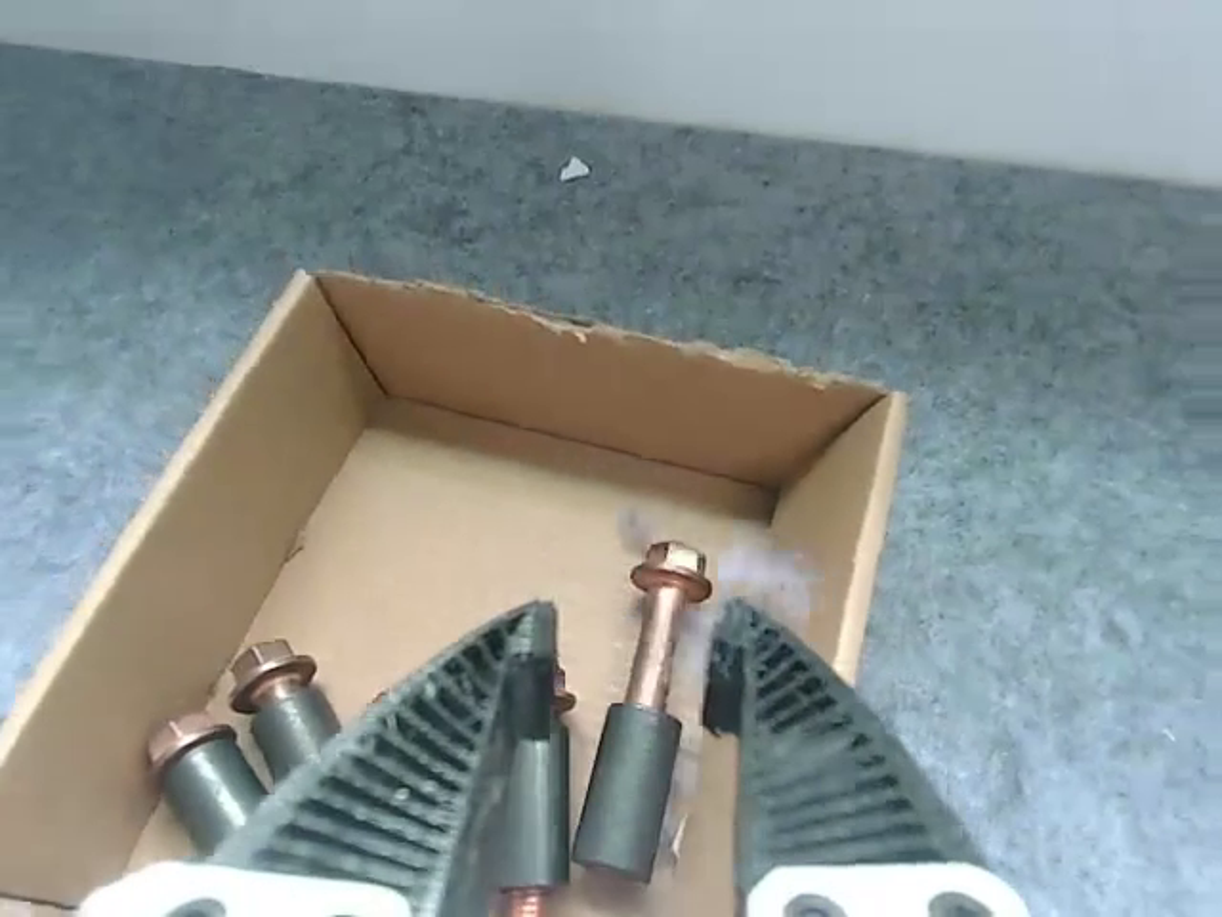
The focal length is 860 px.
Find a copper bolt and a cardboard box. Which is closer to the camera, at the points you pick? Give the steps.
Copper bolt: pixel (673, 577), depth ≈ 20.7 cm
Cardboard box: pixel (417, 459), depth ≈ 24.7 cm
Depths: 20.7 < 24.7
Closer to the camera: copper bolt
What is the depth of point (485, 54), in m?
0.316
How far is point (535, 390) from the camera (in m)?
0.231
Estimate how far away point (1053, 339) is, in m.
0.256
